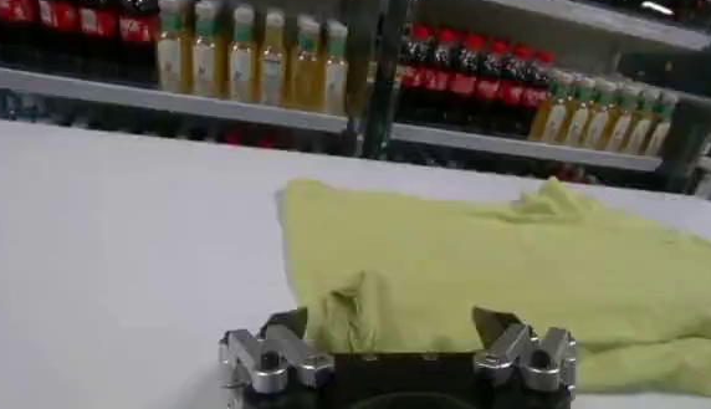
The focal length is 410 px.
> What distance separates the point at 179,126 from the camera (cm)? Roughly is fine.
Around 115 centimeters.
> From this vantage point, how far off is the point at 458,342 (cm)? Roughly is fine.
I'd estimate 26 centimeters.
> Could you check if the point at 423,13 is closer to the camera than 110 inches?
Yes
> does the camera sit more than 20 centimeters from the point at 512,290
Yes
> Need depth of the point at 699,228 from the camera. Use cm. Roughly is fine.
That's 54 centimeters.
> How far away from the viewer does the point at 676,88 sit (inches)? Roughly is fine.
About 49 inches.
